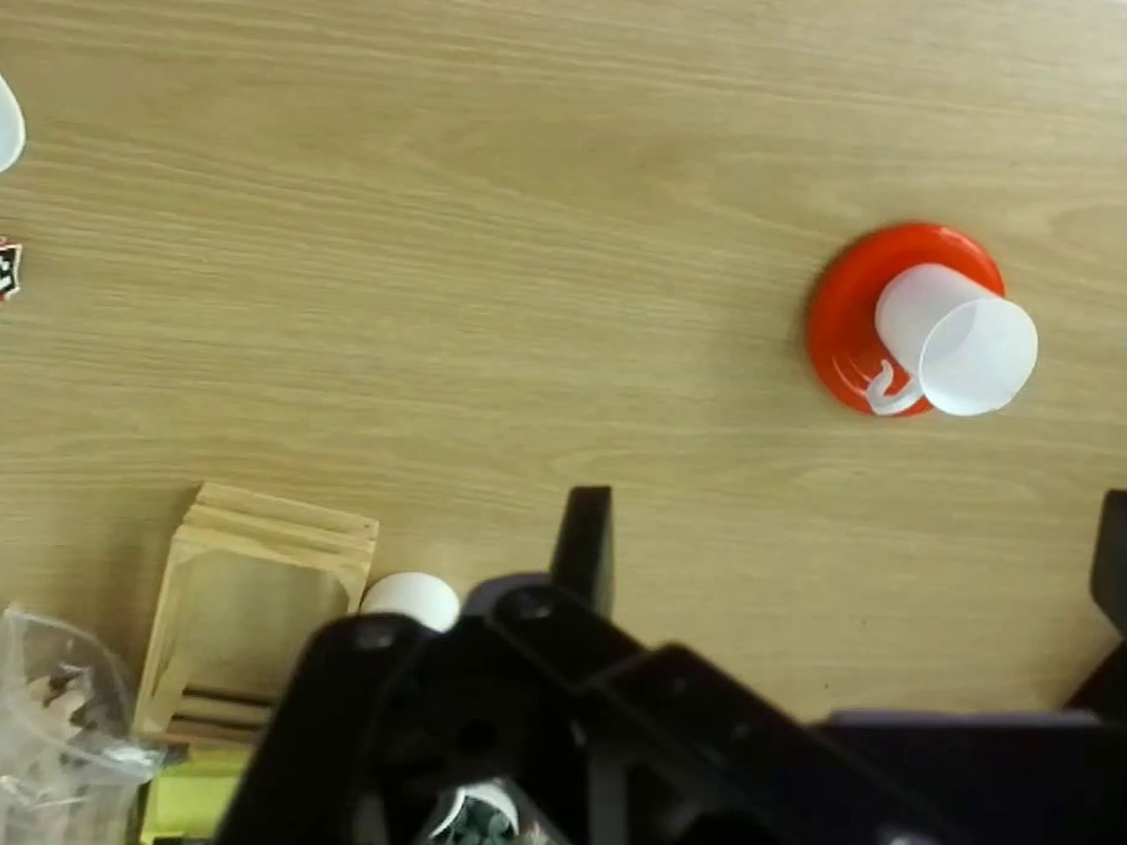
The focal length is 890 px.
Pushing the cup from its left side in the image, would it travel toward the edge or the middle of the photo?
The edge
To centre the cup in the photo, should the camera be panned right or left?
Right
